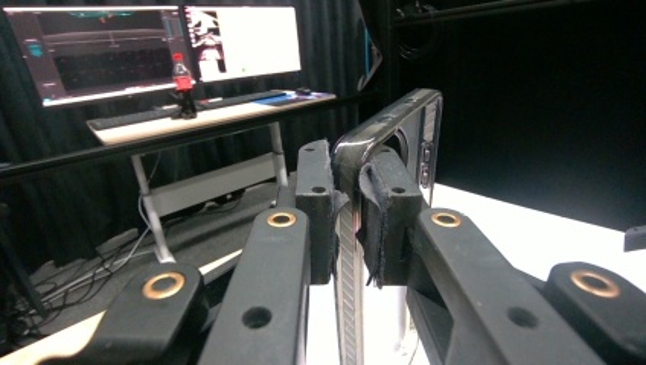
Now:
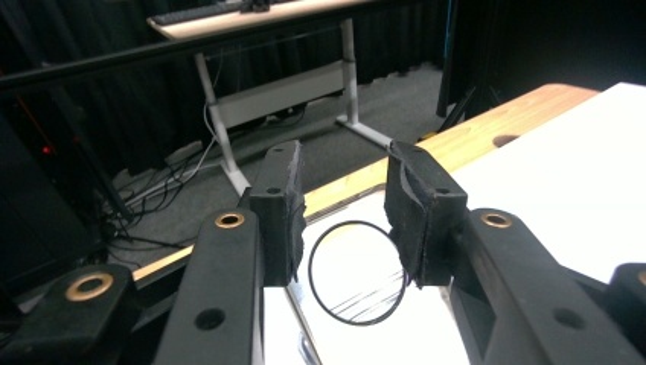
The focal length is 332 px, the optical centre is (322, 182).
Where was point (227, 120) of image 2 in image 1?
[161, 209]
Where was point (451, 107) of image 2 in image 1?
hidden
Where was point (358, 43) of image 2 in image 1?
[292, 135]
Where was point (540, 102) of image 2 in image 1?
hidden
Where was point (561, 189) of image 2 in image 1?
hidden
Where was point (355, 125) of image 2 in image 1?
hidden
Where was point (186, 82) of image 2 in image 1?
[125, 174]
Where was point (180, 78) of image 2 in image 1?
[119, 170]
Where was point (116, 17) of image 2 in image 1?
[58, 118]
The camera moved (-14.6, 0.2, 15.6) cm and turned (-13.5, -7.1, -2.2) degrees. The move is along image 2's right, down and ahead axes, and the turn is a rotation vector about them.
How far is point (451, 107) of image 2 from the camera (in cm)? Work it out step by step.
Match in image 1: hidden, so can't triangulate
Estimated depth ≈ 156.3 cm
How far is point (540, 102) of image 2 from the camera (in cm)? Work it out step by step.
Match in image 1: hidden, so can't triangulate
Estimated depth ≈ 54.4 cm
